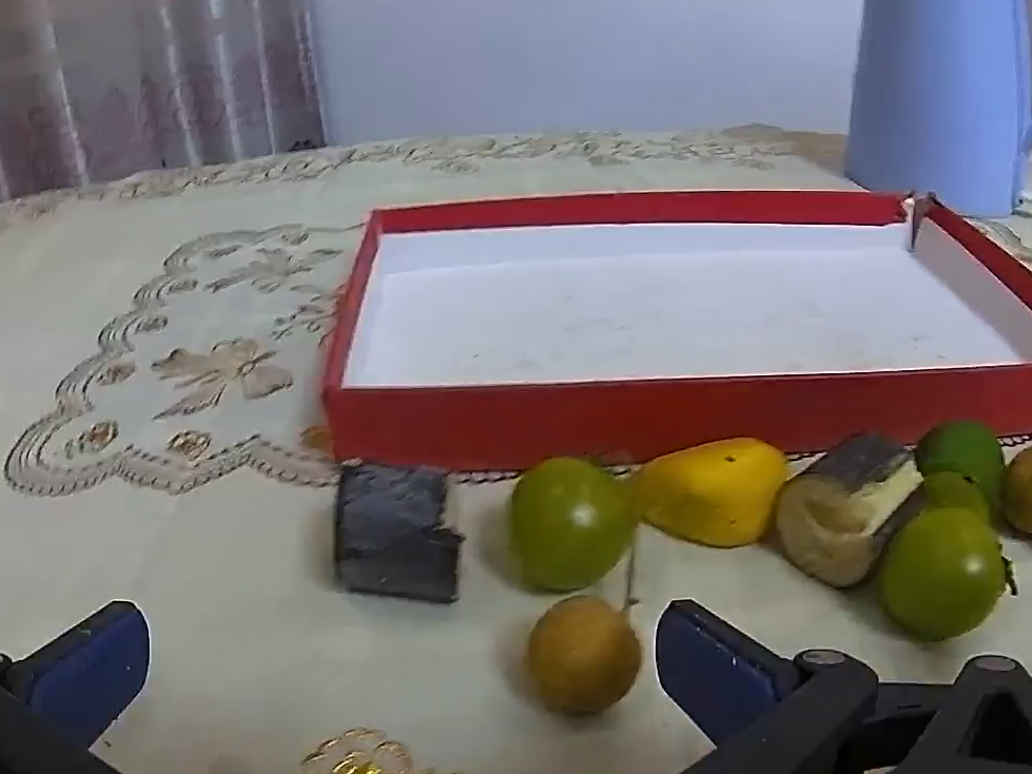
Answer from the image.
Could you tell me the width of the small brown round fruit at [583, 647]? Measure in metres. around 0.026m
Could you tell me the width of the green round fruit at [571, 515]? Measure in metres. around 0.034m
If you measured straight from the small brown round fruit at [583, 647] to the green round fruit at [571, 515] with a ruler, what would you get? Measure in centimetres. around 4.3cm
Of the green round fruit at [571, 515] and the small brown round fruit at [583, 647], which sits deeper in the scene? the green round fruit
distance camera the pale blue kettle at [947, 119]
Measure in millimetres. around 440mm
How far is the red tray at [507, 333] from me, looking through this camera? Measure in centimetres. around 34.0cm
